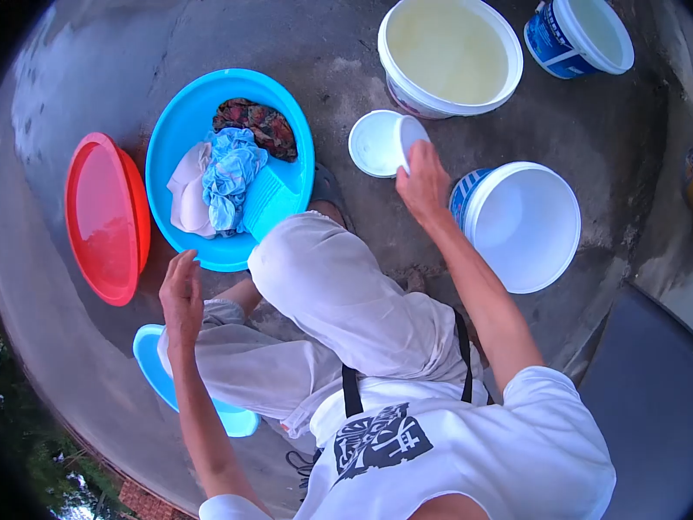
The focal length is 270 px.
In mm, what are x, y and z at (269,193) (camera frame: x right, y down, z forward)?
(-180, -154, 586)

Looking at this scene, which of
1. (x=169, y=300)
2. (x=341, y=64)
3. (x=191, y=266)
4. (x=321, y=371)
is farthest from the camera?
(x=341, y=64)

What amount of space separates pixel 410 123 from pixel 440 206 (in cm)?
17.2

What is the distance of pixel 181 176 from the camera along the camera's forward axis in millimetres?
600

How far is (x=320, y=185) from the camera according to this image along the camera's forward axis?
66.6 cm

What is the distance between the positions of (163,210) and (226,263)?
0.833ft

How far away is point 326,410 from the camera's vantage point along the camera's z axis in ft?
1.365

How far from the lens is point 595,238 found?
0.608 m

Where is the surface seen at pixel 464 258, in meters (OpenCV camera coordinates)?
(0.171, -0.003, 0.360)

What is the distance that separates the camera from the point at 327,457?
0.935 ft

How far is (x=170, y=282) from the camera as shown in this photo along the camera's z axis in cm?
31.2

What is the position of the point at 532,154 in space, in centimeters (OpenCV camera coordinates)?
(51.2, -30.0, 56.6)

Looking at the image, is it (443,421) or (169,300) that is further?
(169,300)

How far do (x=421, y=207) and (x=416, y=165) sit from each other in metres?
0.066

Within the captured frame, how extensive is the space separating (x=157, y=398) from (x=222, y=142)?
1.184 meters

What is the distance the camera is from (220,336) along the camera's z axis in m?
0.423

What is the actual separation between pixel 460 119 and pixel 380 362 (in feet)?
2.005

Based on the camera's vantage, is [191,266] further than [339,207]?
No

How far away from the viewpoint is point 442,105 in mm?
363

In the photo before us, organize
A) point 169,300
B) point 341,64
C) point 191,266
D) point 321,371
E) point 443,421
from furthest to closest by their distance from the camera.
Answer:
point 341,64 → point 321,371 → point 191,266 → point 169,300 → point 443,421

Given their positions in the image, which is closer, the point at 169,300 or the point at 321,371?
the point at 169,300

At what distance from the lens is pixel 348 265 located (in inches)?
12.64

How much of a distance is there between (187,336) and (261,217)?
1.180 feet
